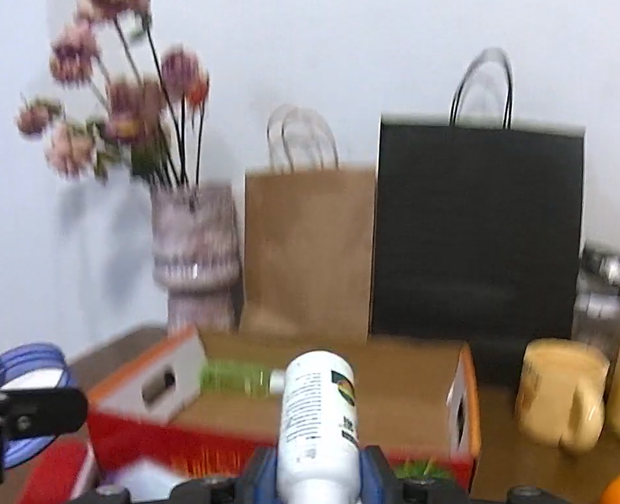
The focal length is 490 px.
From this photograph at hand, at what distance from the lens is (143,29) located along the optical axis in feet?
1.630

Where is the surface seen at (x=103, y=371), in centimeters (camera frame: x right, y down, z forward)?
(-29.2, 15.8, 62.2)

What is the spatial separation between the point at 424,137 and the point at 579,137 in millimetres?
188

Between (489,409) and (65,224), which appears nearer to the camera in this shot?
(489,409)

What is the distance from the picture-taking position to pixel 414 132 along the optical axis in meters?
0.572

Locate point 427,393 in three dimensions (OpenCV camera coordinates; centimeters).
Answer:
(13.5, 15.9, 52.6)

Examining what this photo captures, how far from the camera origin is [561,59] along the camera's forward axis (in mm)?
582

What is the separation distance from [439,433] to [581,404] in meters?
0.149

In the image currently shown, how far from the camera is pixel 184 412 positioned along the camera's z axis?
19.74 inches

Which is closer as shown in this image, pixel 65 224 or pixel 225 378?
pixel 225 378

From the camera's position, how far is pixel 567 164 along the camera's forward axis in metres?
0.505

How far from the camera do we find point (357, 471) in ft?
0.411

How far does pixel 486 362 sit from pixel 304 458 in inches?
19.49

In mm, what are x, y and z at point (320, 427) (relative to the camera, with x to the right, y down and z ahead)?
(3, 52, 137)

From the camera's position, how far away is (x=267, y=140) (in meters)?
0.742

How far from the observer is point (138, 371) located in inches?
18.04

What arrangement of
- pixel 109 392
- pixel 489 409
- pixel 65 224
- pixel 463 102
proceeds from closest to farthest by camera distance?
pixel 109 392 → pixel 489 409 → pixel 463 102 → pixel 65 224

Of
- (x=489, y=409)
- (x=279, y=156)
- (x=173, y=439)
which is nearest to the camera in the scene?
(x=173, y=439)

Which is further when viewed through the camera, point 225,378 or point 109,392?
point 225,378

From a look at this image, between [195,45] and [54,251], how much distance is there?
0.517 meters

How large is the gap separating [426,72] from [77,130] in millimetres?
498

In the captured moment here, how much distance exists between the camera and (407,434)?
455 millimetres

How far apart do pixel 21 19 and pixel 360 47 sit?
80.0 centimetres
